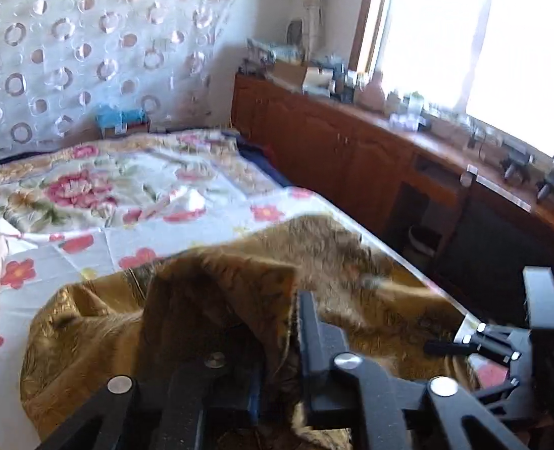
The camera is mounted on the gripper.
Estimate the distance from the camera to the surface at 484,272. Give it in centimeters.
73.8 cm
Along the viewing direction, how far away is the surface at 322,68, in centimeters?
173.9 cm
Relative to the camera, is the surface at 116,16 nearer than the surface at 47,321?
No
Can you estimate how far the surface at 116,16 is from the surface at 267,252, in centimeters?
189.6 cm
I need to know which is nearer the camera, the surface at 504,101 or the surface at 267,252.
The surface at 267,252
